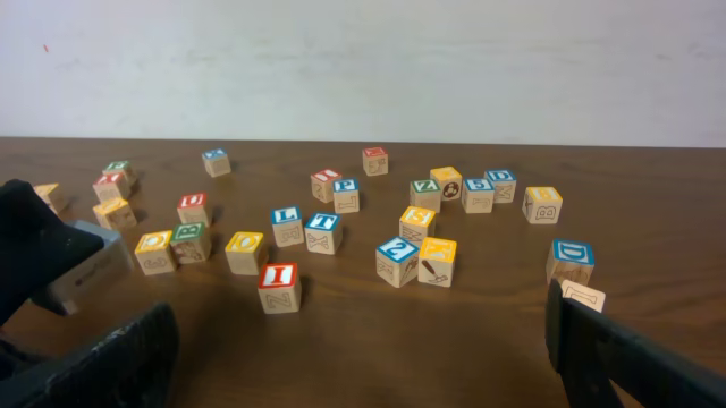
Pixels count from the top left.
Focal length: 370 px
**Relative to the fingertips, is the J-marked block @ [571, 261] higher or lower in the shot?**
Higher.

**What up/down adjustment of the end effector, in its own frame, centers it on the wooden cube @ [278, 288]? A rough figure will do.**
Down: 0.12 m.

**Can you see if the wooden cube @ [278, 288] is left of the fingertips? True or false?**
True.

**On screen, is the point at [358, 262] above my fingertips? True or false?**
True.

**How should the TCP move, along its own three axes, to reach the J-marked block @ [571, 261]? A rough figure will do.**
Right: 0.18 m, down: 0.11 m, forward: 0.20 m.

